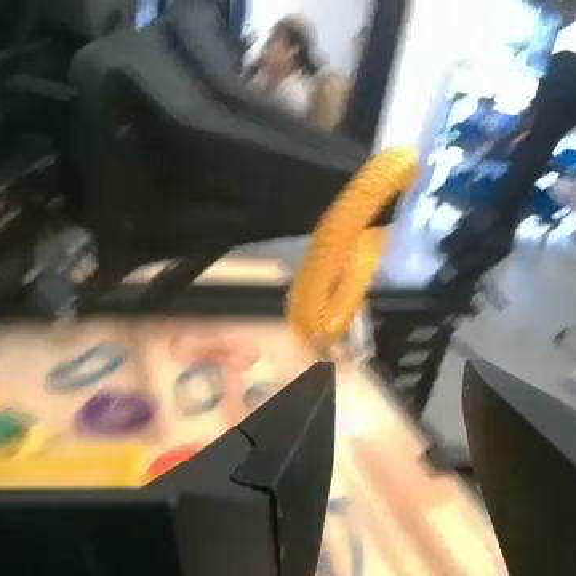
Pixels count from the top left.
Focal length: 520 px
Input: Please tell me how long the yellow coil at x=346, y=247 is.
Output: I'd guess 5.3 centimeters.
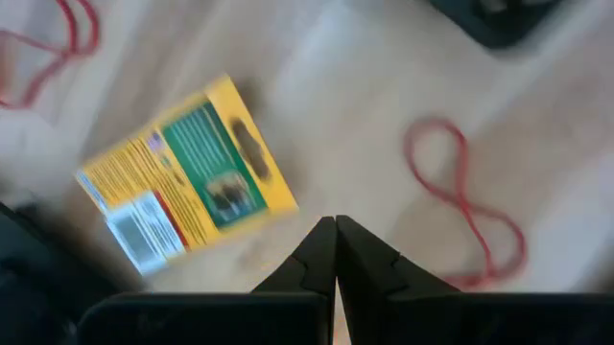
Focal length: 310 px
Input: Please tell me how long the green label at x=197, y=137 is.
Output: I'd guess 5.9 centimeters.
